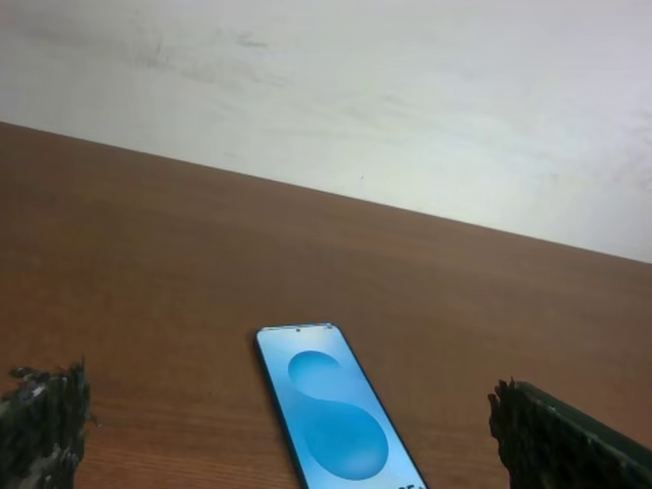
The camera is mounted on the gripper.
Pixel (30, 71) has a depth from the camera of 522 mm.
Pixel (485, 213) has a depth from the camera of 665 mm.
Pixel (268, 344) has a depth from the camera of 336 mm.
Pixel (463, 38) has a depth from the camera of 541 mm.
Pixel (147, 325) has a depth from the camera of 327 mm.
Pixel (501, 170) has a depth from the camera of 631 mm.
